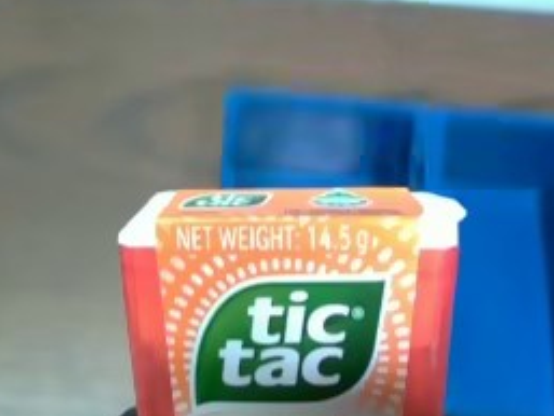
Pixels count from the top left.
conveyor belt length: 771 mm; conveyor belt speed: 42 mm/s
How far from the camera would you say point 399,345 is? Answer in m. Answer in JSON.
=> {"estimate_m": 0.078}
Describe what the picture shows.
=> A tic tac box with an orange label stands in front of a blue compartmented tray on a brownish surface.
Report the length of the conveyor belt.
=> The conveyor belt is 771 mm long.
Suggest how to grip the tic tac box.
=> Hold it gently by its two narrow sides so the plastic isn't crushed.
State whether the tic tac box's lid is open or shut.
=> It looks shut.
